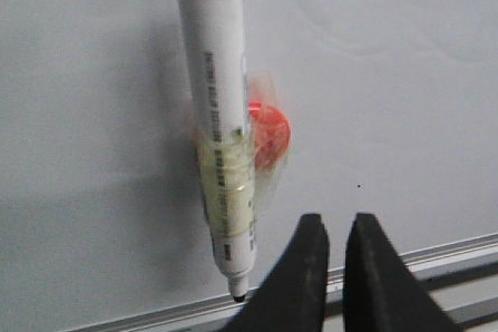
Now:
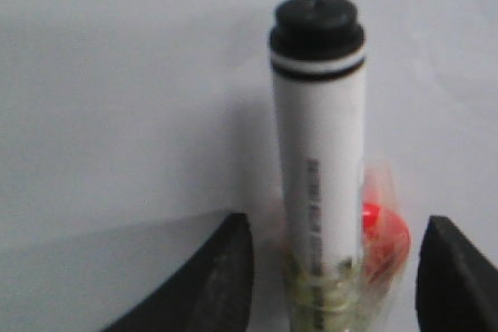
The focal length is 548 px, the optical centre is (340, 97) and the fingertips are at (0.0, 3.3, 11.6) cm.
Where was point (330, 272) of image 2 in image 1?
[226, 138]
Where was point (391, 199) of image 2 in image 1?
[273, 99]
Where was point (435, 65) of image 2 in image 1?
out of view
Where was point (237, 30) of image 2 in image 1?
out of view
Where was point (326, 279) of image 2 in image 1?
[224, 143]
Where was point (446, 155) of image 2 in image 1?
[310, 64]
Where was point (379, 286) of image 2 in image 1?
[268, 164]
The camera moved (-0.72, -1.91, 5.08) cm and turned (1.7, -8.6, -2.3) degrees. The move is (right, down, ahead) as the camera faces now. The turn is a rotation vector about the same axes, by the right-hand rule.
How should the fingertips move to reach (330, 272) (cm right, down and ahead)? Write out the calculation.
Same point in image 1: (226, 138)
Lens distortion: small
Corrected for the turn = (226, 138) rotated by (-1.7, 8.6, 2.3) degrees = (308, 151)
Disparity in y = 151 - 272 = -121 px
Pixels from centre = 151 - 97 = 54 px
Depth = (focal length * move down - pixels from centre * move ahead) / disparity = (548 * (-1.91) - 54 * 5.08) / (-121) = (-1046.68 - 274.32) / (-121) = -1321 / (-121) = 10.9 cm
Right of the camera = (x - centre x) * depth / focal length = (330 - 340) * 10.9 / 548 = -0.2 cm
Down from the camera = (y - centre y) * depth / focal length = (272 - 97) * 10.9 / 548 = 3.5 cm
Offset = (right, down, depth) - fingertips = (-0.2, 3.5, 10.9) - (0.0, 3.3, 11.6) = (-0.2, 0.2, -0.7) cm
If I closed now, would that point be between the fingertips? yes
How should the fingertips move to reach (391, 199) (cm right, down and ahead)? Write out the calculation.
Same point in image 1: (273, 99)
Lens distortion: small
Corrected for the turn = (273, 99) rotated by (-1.7, 8.6, 2.3) degrees = (355, 114)
Disparity in y = 114 - 199 = -85 px
Pixels from centre = 114 - 97 = 17 px
Depth = (focal length * move down - pixels from centre * move ahead) / disparity = (548 * (-1.91) - 17 * 5.08) / (-85) = (-1046.68 - 86.36) / (-85) = -1133.04 / (-85) = 13.3 cm
Right of the camera = (x - centre x) * depth / focal length = (391 - 340) * 13.3 / 548 = 1.2 cm
Down from the camera = (y - centre y) * depth / focal length = (199 - 97) * 13.3 / 548 = 2.5 cm
Offset = (right, down, depth) - fingertips = (1.2, 2.5, 13.3) - (0.0, 3.3, 11.6) = (1.2, -0.8, 1.7) cm
If I closed now, would that point be between the fingertips? no
